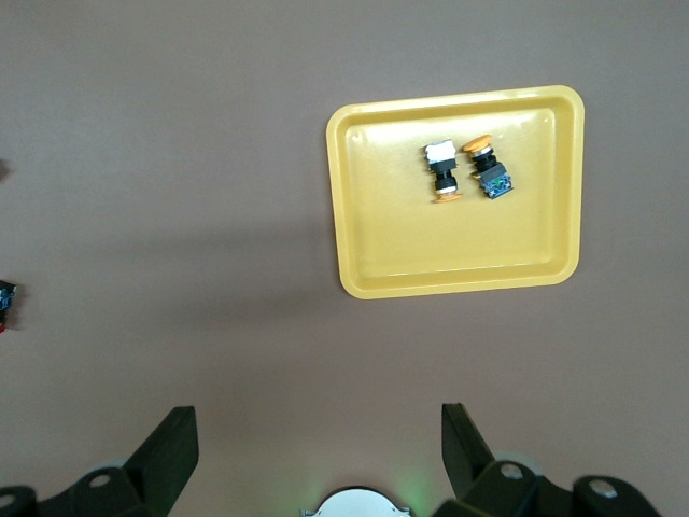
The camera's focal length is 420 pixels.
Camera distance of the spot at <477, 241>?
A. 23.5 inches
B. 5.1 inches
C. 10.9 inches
A
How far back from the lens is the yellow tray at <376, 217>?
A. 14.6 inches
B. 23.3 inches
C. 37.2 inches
B
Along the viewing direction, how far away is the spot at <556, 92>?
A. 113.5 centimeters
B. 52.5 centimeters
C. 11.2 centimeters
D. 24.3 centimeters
B
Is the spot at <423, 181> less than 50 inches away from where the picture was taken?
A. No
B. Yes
B
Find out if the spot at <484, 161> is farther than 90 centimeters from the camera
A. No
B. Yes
A
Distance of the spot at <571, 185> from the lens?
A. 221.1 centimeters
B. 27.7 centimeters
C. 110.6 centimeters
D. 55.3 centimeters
D
